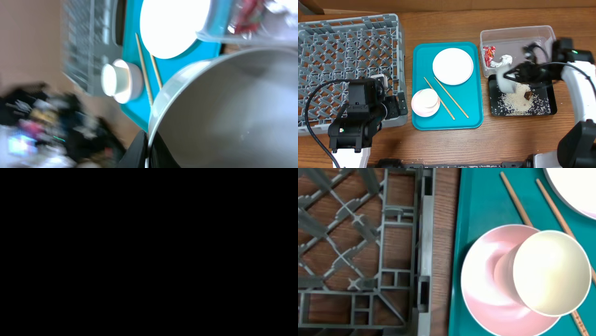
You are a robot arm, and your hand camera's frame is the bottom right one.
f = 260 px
* **distance the pink bowl at [488, 298] to the white cup at [551, 272]:** 0.09 metres
* **the white cup at [551, 272] depth value:** 0.25 metres
* **viewer distance to the pink bowl at [488, 298]:** 0.31 metres
* **d(pixel [560, 322], pixel [467, 243]):** 0.15 metres
* **farther item, pixel [430, 248] vs pixel [555, 208]:** pixel [555, 208]
